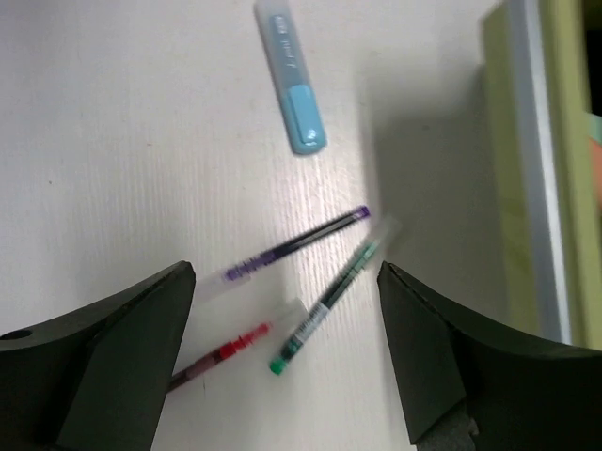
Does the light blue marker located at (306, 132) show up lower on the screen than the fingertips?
no
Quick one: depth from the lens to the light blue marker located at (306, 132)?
around 25.7 cm
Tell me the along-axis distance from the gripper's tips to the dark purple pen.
around 5.7 cm
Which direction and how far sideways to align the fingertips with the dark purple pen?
left by 4.4 cm
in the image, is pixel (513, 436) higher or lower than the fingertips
lower
